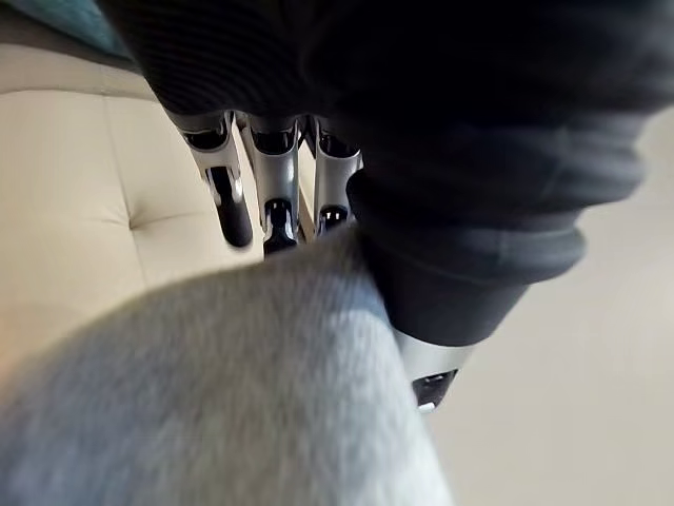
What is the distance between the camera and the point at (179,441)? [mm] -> 68 millimeters.
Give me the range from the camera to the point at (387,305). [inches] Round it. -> 3 inches.
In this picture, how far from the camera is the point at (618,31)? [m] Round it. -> 0.04 meters.
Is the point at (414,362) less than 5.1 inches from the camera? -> Yep.
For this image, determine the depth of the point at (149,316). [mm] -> 75 millimeters.
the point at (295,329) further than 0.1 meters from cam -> Nope.
